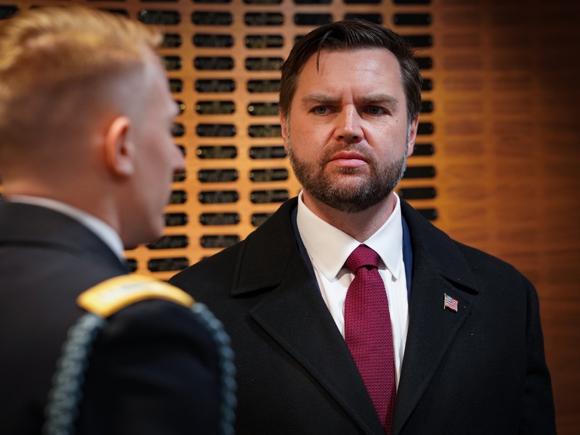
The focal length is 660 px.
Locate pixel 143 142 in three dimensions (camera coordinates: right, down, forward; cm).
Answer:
(-21, -11, 97)

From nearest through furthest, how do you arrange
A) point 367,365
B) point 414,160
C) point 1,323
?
point 1,323
point 367,365
point 414,160

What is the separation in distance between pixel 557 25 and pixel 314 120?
229 cm

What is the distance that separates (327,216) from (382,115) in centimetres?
35

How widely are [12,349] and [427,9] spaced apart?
330 cm

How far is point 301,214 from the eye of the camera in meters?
2.08

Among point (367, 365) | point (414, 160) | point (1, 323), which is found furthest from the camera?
point (414, 160)

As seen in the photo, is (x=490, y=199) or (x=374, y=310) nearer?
(x=374, y=310)

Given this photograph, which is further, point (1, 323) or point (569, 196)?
point (569, 196)

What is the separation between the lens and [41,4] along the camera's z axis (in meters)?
3.32

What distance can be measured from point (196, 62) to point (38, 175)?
8.64 ft

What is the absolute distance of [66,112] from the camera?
903mm

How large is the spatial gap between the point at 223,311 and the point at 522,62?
2.55 meters

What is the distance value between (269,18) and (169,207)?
112cm

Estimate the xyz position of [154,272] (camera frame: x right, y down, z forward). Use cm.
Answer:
(-70, 29, 342)

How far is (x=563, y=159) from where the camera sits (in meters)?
3.67

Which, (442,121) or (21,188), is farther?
(442,121)

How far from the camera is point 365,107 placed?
2046 millimetres

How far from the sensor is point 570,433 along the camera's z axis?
141 inches

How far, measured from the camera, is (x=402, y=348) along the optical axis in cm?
188

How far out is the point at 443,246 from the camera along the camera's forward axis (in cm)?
214

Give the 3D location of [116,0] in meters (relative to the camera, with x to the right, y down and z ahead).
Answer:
(-0.88, -1.11, 3.38)

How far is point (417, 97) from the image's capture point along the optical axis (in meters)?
2.27
